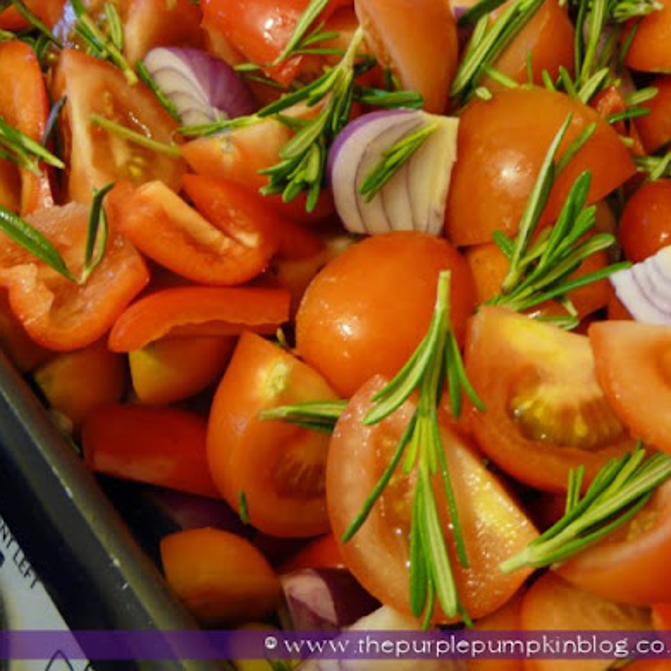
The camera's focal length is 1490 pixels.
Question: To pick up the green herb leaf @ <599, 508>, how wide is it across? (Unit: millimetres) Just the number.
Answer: 12

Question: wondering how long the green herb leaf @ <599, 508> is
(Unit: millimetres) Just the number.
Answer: 41

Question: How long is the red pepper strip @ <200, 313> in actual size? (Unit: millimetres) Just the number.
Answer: 42

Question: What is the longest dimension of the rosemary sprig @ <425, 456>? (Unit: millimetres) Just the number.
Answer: 72

